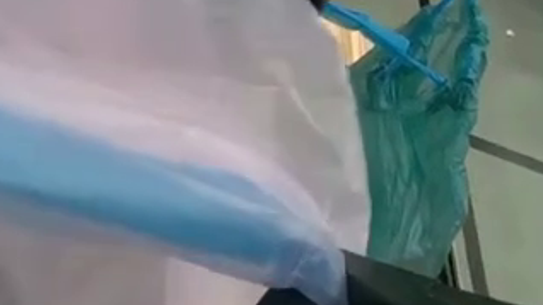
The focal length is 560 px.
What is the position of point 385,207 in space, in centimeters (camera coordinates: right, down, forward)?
(10.7, 5.2, 51.9)

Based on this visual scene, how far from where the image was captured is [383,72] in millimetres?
517

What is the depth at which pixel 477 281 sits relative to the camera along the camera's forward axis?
6.157ft

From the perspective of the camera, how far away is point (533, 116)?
2.602 m

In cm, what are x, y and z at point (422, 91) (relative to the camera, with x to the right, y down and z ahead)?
(13.7, -5.5, 50.6)

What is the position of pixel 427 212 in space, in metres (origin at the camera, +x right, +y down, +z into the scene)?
(0.153, 0.059, 0.540)

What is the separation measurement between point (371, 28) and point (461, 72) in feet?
0.312

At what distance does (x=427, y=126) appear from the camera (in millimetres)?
513

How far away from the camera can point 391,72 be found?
509mm

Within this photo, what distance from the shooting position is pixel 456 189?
0.547 metres

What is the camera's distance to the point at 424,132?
51.5 centimetres

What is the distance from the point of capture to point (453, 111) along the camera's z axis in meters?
0.507

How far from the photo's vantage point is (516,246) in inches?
81.63
